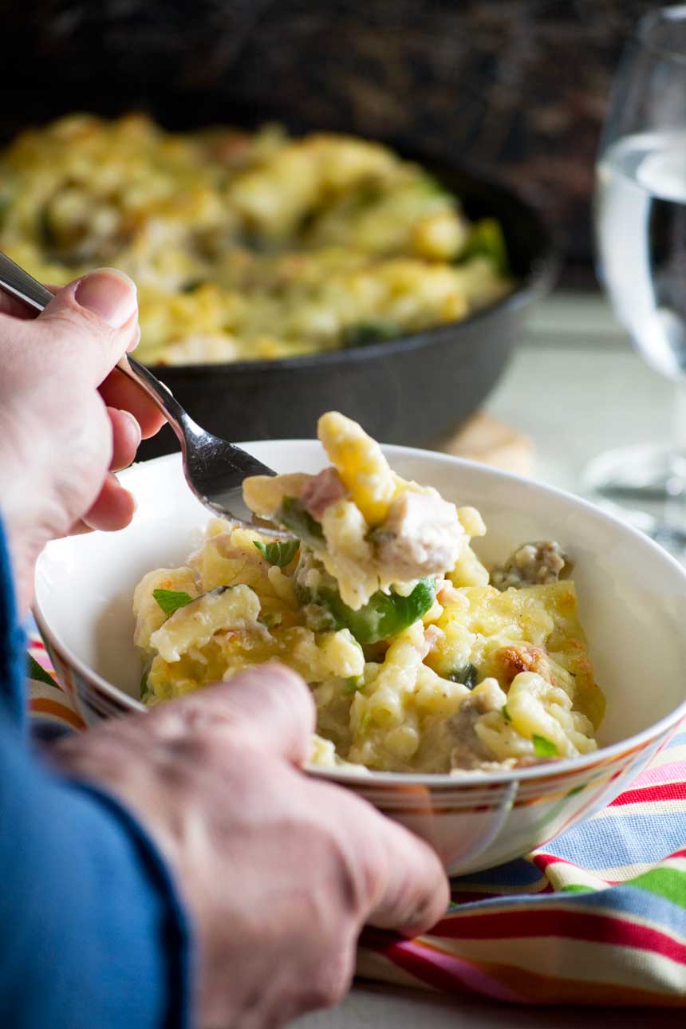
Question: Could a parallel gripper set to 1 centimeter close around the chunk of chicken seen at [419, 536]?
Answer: No

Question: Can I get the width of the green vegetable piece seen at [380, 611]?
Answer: 1.2 centimeters

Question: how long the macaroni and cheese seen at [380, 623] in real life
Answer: 11.5 centimeters

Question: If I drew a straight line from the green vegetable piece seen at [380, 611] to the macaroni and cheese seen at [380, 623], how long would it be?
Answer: 0.3 centimeters

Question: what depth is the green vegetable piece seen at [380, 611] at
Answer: 45.9 centimeters

